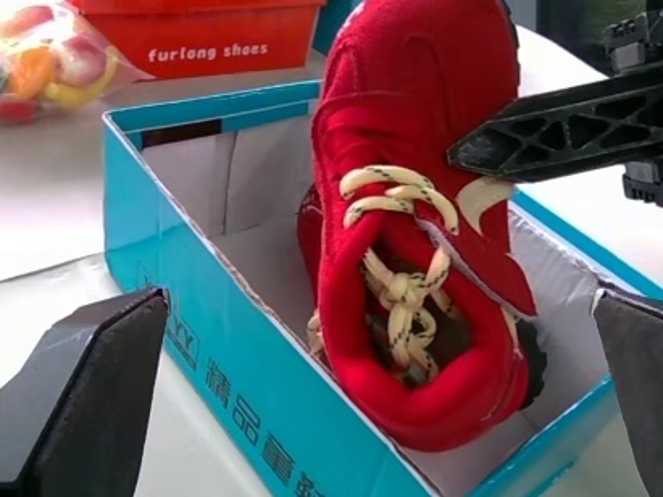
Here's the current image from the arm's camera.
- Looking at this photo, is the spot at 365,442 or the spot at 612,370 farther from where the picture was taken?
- the spot at 365,442
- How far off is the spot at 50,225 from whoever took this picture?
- 0.316 m
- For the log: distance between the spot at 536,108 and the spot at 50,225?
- 0.237 m
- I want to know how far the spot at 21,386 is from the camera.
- 0.069 m
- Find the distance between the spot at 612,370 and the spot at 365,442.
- 0.090 m
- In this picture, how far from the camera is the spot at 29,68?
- 0.344 m
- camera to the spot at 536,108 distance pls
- 0.195 m
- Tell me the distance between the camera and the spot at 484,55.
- 0.197 m
